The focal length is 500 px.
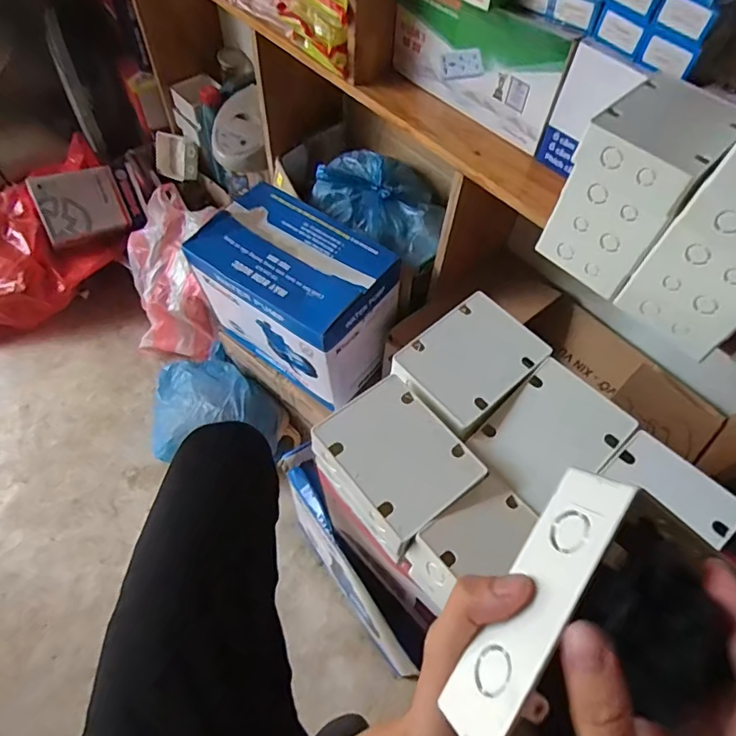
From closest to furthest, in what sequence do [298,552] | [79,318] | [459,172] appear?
[459,172]
[298,552]
[79,318]

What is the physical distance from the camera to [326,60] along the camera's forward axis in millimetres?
761

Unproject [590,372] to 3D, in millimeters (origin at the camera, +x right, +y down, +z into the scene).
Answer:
(384, 8, 870)

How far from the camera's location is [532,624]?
22.0 cm

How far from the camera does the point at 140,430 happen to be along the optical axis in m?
1.204

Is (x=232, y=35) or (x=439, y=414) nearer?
(x=439, y=414)

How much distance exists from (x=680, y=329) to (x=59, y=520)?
1.192m

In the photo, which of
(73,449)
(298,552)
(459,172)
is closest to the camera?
(459,172)

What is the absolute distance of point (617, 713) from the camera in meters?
0.188

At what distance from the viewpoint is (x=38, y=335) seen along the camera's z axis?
1353mm

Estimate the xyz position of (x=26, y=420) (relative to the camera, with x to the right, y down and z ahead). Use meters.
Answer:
(-0.833, 0.128, 1.225)

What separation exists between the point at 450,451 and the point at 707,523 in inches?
8.69

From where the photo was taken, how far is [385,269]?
2.653 ft

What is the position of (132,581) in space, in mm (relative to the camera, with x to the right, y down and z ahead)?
(-243, 221, 520)

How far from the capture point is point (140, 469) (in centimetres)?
112.8

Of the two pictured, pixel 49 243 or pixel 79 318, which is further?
pixel 79 318

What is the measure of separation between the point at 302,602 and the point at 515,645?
2.835ft

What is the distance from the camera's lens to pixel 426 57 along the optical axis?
722 mm

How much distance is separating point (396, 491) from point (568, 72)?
1.696ft

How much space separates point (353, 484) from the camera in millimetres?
454

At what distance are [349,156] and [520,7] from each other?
0.431 metres

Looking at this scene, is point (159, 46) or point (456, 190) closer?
point (456, 190)

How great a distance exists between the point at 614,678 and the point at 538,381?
13.27 inches
